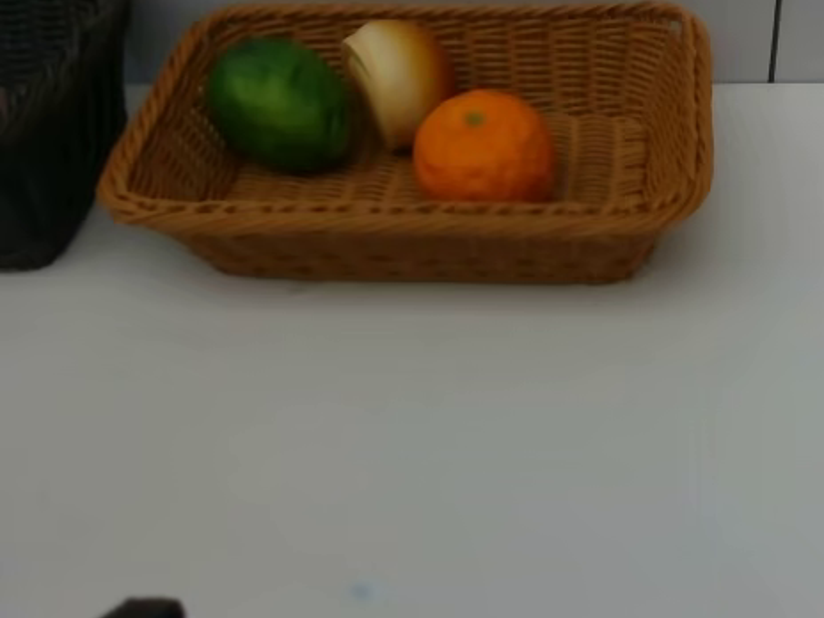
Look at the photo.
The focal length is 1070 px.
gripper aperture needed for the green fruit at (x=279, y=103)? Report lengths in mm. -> approximately 75 mm
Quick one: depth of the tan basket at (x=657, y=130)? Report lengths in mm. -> approximately 593 mm
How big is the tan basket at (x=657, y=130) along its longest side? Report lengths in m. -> approximately 0.291 m
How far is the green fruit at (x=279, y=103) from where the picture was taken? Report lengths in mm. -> approximately 568 mm
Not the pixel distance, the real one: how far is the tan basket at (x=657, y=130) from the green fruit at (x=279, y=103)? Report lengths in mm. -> approximately 204 mm
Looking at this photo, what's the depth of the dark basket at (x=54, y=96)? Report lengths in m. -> approximately 0.524 m
